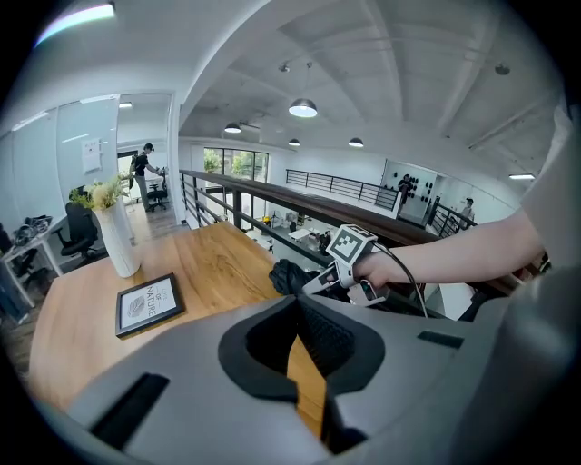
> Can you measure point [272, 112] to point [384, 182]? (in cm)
579.0 centimeters.
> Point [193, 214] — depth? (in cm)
223.2 centimeters.
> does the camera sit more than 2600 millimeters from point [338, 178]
Yes.
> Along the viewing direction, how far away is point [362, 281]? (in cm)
26.1 centimeters.
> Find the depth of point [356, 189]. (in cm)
598.3 centimeters.
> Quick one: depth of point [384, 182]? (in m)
5.650 meters.
